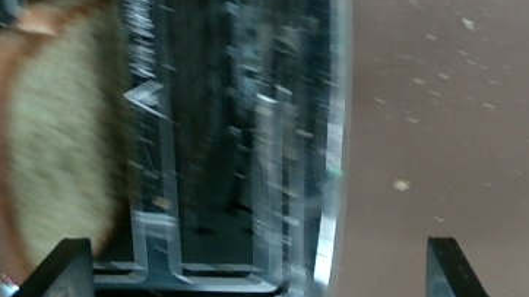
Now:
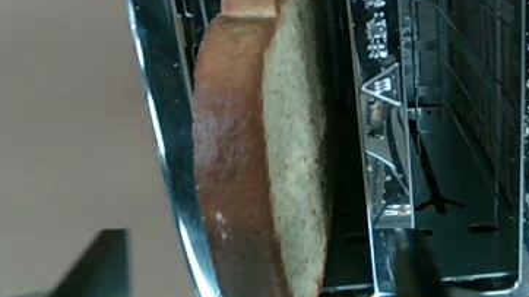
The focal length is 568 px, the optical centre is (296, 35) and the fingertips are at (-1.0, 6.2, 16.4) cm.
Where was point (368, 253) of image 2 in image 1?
[131, 236]
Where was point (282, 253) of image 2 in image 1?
[18, 216]
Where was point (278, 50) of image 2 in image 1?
[48, 60]
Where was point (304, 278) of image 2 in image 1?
[47, 241]
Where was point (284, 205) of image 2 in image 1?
[30, 180]
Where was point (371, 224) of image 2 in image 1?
[133, 212]
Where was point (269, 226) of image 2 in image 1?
[2, 191]
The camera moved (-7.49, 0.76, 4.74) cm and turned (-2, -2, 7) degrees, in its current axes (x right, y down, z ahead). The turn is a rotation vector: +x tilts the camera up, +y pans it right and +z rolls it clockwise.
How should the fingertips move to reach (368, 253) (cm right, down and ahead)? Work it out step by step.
Match in image 1: (131, 236)
Lens distortion: small
With the camera's turn undone = (131, 236) rotated by (2, 2, -7) degrees = (178, 229)
Parallax in x = 178 - 368 = -190 px
Pixels from centre = 178 - 296 = -118 px
Depth = (focal length * move right - pixels from centre * move ahead) / parallax = (568 * (-7.49) - (-118) * 4.74) / (-190) = (-4254.32 - (-559.32)) / (-190) = -3695 / (-190) = 19.4 cm
Right of the camera = (x - centre x) * depth / focal length = (368 - 296) * 19.4 / 568 = 2.5 cm
Down from the camera = (y - centre y) * depth / focal length = (253 - 35) * 19.4 / 568 = 7.4 cm
Offset = (right, down, depth) - fingertips = (2.5, 7.4, 19.4) - (-1.0, 6.2, 16.4) = (3.5, 1.2, 3.0) cm
Would the fingertips close on that exact spot? no
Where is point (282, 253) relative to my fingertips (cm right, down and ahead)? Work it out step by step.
Match in image 1: (18, 216)
Lens distortion: small
With the camera's turn undone = (18, 216) rotated by (2, 2, -7) degrees = (67, 222)
Parallax in x = 67 - 282 = -215 px
Pixels from centre = 67 - 296 = -229 px
Depth = (focal length * move right - pixels from centre * move ahead) / parallax = (568 * (-7.49) - (-229) * 4.74) / (-215) = (-4254.32 - (-1085.46)) / (-215) = -3168.86 / (-215) = 14.7 cm
Right of the camera = (x - centre x) * depth / focal length = (282 - 296) * 14.7 / 568 = -0.4 cm
Down from the camera = (y - centre y) * depth / focal length = (253 - 35) * 14.7 / 568 = 5.6 cm
Offset = (right, down, depth) - fingertips = (-0.4, 5.6, 14.7) - (-1.0, 6.2, 16.4) = (0.6, -0.6, -1.7) cm
Would the fingertips close on that exact spot? yes
